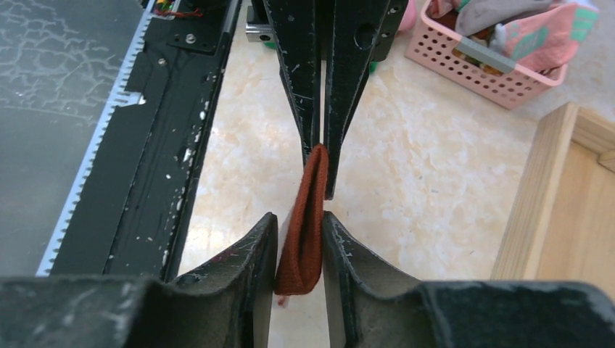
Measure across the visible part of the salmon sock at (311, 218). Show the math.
True size ≈ 6.5 cm
Opposite edges: (293, 294), (327, 152)
Size in pixels = √((327 - 293)² + (294 - 152)²) = 146 px
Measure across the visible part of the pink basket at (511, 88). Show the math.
True size ≈ 19.7 cm
Opposite edges: (415, 29), (544, 90)
Size in pixels = √((544 - 415)² + (90 - 29)²) = 143 px
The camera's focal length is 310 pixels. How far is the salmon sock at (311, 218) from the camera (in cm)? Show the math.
Depth = focal length × true size / size in pixels = 310 × 6.5 / 146 = 13.8 cm
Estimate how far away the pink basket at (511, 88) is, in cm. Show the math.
Depth = focal length × true size / size in pixels = 310 × 19.7 / 143 = 42.7 cm
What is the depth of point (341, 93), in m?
0.129
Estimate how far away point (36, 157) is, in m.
0.375
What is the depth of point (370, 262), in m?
0.088
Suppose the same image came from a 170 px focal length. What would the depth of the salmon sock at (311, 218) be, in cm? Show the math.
Depth = focal length × true size / size in pixels = 170 × 6.5 / 146 = 7.6 cm
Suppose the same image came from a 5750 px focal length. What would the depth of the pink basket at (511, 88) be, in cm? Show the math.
Depth = focal length × true size / size in pixels = 5750 × 19.7 / 143 = 792.1 cm
